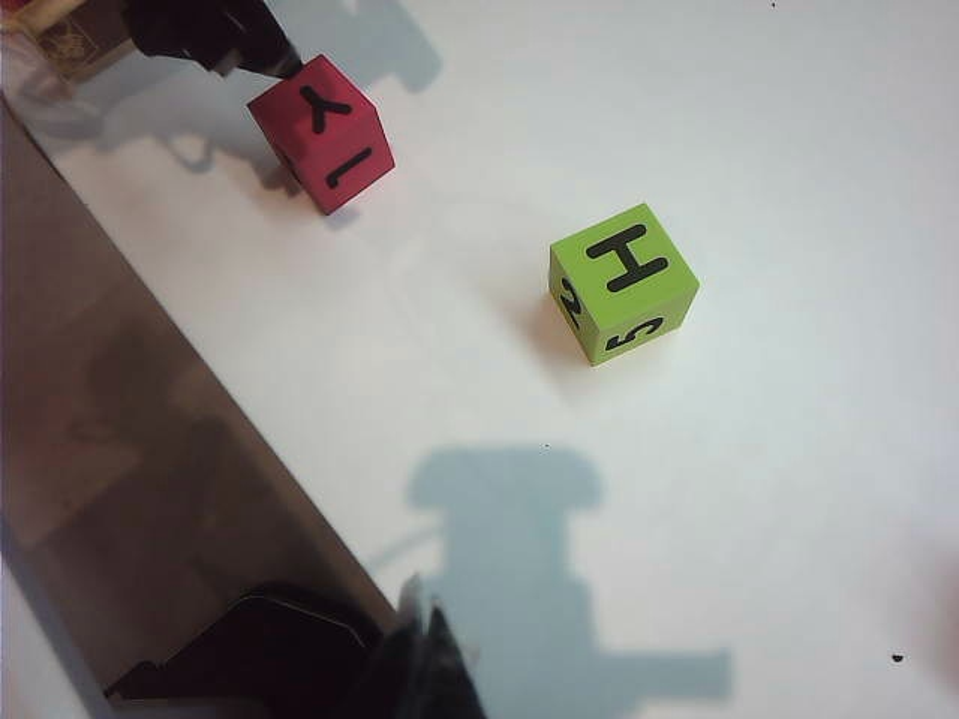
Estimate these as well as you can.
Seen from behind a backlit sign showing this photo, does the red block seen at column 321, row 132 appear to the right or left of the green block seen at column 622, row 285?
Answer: right
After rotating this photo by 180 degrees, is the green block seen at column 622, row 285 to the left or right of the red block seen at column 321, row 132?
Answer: left
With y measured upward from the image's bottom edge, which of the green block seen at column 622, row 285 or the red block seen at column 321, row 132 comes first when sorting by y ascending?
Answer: the green block
